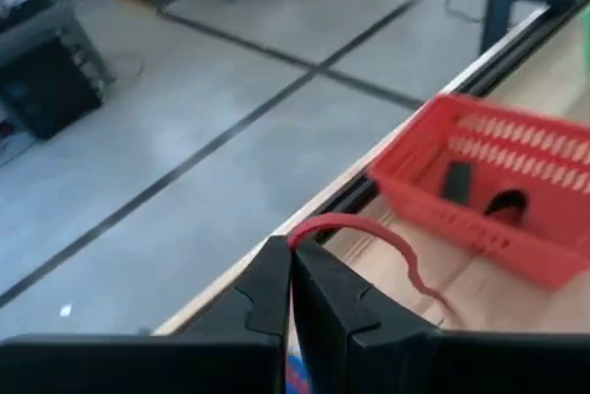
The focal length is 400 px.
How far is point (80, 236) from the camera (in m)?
1.770
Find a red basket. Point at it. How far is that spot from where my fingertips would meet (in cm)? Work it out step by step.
Where the fingertips would meet: at (292, 256), depth: about 11.0 cm
Red basket: at (578, 166), depth: about 29.2 cm
Ahead = object depth - fingertip depth = 29.2 - 11.0 = 18.2 cm
Right of the fingertips: about 22.8 cm
Down from the fingertips: about -3.4 cm
Distance = sqrt(ahead^2 + right^2 + down^2) = sqrt(18.2^2 + 22.8^2 + (-3.4)^2) = 29.4 cm
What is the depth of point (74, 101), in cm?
251.7
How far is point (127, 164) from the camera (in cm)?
205.0
